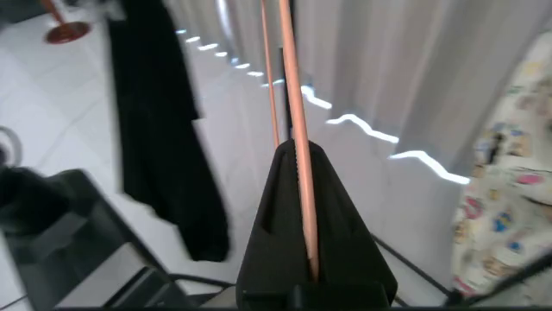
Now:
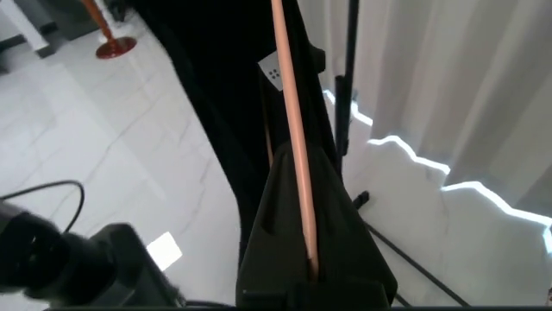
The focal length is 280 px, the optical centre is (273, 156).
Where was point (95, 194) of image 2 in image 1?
hidden
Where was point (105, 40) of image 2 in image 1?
[55, 24]
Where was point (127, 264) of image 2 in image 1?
[81, 200]
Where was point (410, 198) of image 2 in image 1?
[362, 168]
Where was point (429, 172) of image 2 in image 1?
[380, 144]
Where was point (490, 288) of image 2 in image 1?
[427, 241]
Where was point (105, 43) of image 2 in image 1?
[55, 27]
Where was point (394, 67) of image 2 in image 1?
[344, 47]
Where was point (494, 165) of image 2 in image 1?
[433, 136]
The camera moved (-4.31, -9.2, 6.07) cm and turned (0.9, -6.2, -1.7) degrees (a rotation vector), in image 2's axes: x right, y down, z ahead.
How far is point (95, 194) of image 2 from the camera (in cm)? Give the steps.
In image 1: hidden, so can't triangulate
Estimated depth ≈ 150.9 cm
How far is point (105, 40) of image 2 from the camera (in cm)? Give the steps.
In image 1: (55, 24)
Lens distortion: small
With the camera's turn undone = (55, 24) rotated by (-0.9, 6.2, 1.7) degrees = (105, 33)
Disparity in y = 33 − 40 = -7 px, too small to triangulate
Estimated depth ≈ 272.8 cm
